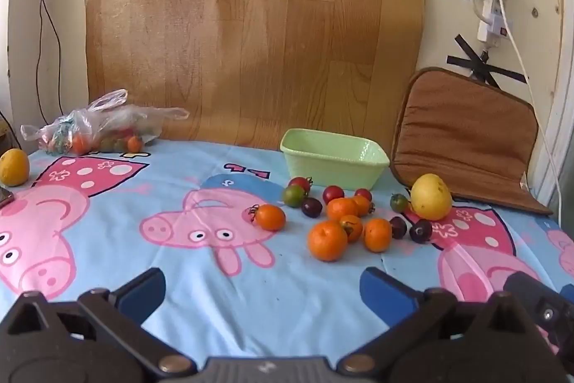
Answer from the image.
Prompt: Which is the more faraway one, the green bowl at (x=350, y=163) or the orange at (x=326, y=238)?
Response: The green bowl.

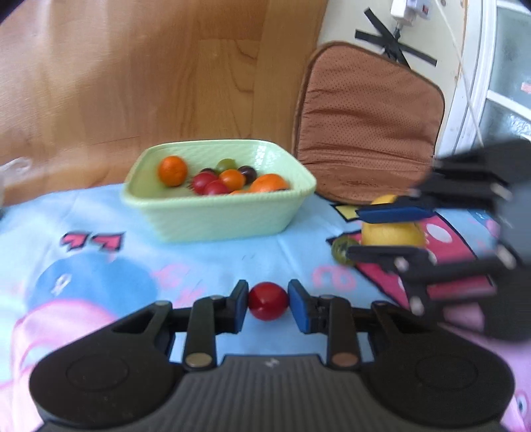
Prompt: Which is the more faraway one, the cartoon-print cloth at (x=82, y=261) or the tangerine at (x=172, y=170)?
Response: The tangerine.

